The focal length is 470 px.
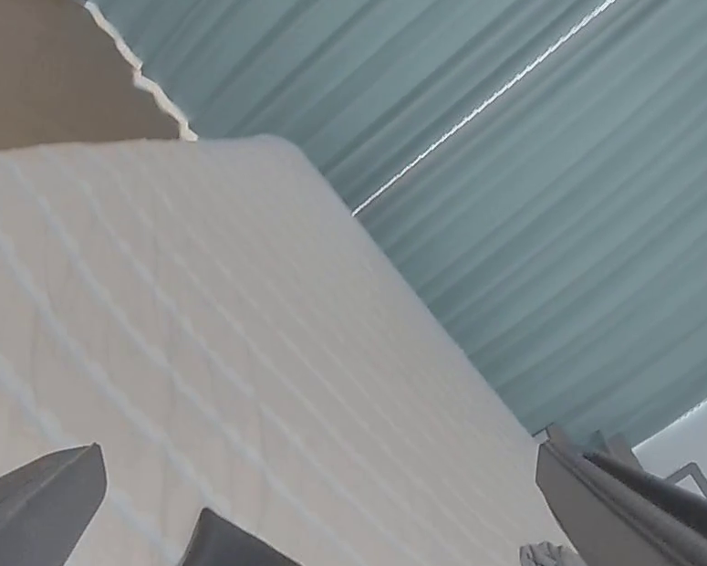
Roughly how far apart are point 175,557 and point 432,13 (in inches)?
70.93

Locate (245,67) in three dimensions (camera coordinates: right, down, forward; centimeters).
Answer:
(-43.3, -86.9, 175.7)

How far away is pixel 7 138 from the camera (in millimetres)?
1002

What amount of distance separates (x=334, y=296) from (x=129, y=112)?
4.058 ft

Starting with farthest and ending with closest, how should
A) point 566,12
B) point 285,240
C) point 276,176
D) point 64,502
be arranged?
point 566,12 > point 276,176 > point 285,240 > point 64,502

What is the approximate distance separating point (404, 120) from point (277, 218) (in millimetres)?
941

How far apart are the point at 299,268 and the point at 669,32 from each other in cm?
168.5

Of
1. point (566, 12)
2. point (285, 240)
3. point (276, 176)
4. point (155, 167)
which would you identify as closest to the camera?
point (155, 167)

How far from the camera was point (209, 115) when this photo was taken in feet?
6.029

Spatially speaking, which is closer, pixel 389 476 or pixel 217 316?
pixel 217 316

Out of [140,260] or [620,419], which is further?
[620,419]

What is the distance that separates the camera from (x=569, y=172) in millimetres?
1689

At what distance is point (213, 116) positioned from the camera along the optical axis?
6.028 ft

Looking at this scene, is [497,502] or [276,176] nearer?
[497,502]

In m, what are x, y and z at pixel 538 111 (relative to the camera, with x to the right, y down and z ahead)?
(0.702, -0.625, 1.640)

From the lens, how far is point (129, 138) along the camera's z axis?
4.942ft

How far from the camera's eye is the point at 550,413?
2.030 m

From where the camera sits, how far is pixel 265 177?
1097 mm

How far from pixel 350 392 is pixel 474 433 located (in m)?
0.550

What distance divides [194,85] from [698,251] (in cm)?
220.7

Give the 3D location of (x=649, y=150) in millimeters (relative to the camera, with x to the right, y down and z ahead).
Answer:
(1150, -481, 1611)

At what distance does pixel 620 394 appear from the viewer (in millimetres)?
1956

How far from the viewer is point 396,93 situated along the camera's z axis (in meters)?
1.699
